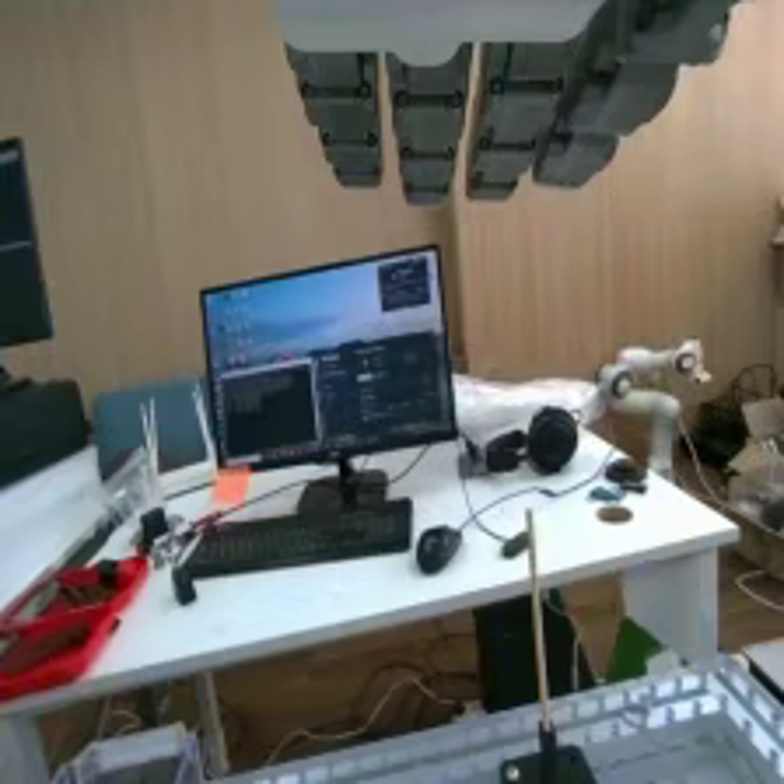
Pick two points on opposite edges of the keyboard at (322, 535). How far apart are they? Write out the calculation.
Real size ≈ 44.8 cm
Endpoints: (189, 554), (411, 524)
Size in pixels = √((411 - 189)² + (554 - 524)²) = 224 px
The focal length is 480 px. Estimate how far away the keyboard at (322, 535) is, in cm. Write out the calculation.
Depth = focal length × real size / size in pixels = 480 × 44.8 / 224 = 96.0 cm
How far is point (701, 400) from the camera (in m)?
2.884
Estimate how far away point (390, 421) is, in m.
1.066
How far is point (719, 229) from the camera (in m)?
2.782
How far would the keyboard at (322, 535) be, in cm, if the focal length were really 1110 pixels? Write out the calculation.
Depth = focal length × real size / size in pixels = 1110 × 44.8 / 224 = 222.0 cm
